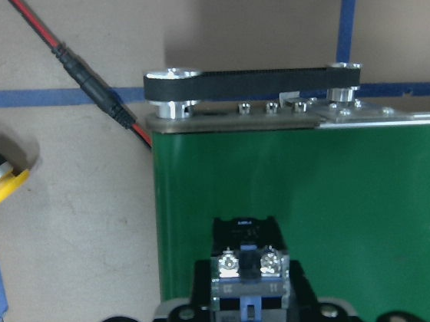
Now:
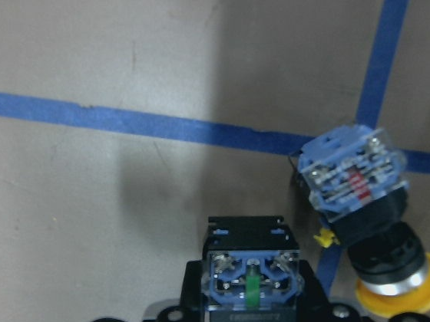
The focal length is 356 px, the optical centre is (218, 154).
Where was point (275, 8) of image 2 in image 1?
out of view
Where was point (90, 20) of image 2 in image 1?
out of view
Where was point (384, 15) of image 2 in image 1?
out of view
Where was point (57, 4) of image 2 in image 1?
out of view
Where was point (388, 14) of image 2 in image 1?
out of view
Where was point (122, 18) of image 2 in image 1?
out of view
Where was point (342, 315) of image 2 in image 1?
on the gripper
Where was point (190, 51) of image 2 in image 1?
out of view
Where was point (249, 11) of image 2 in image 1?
out of view
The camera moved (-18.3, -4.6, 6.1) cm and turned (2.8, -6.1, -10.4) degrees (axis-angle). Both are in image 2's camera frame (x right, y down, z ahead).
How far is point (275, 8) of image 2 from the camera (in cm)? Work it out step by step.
Same point in image 1: out of view, so can't triangulate
Estimated depth ~ 14.1 cm
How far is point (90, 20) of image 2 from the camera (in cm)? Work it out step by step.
Same point in image 1: out of view, so can't triangulate
Estimated depth ~ 13.9 cm
